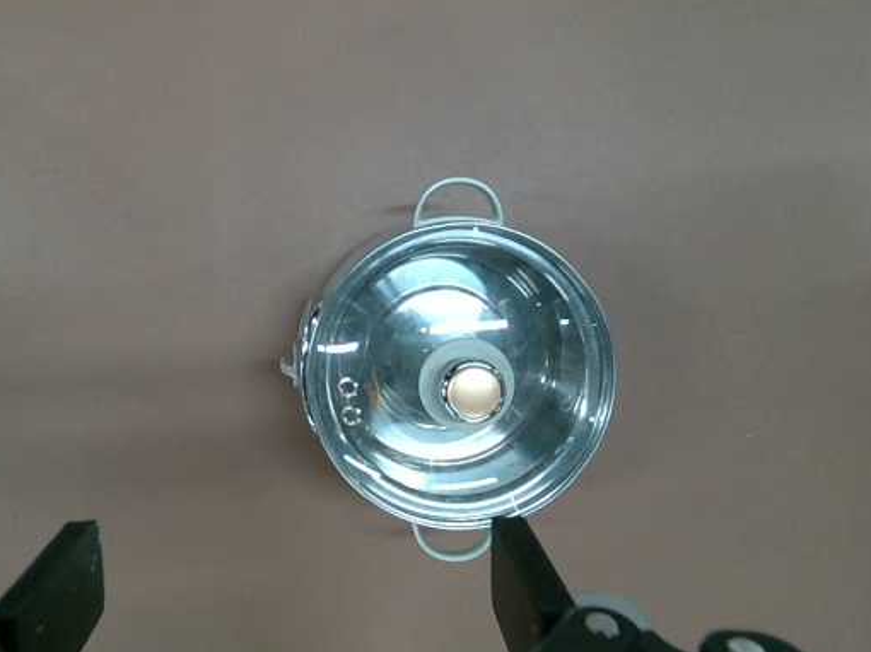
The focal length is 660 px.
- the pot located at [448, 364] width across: 23.9 cm.
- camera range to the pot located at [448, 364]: 46.8 cm.
